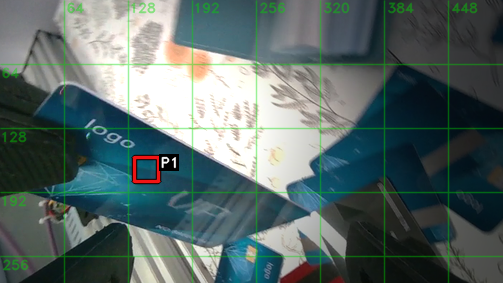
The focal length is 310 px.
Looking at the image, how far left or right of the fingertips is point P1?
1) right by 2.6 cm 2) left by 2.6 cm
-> 2
